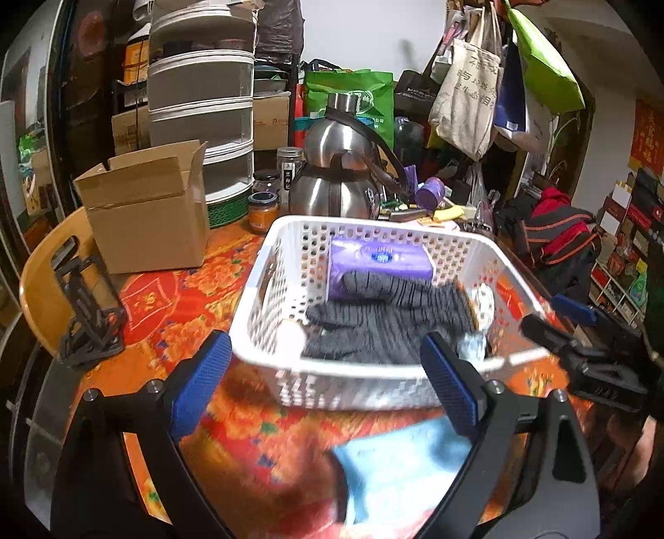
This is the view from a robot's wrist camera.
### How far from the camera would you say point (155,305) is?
328 mm

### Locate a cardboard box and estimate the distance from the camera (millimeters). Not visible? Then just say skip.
(145,212), 314 mm

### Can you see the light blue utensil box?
nope

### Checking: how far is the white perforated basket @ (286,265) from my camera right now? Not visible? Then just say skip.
332 mm

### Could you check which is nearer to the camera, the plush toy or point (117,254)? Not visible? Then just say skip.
skip

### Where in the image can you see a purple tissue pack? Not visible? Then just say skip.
(378,261)

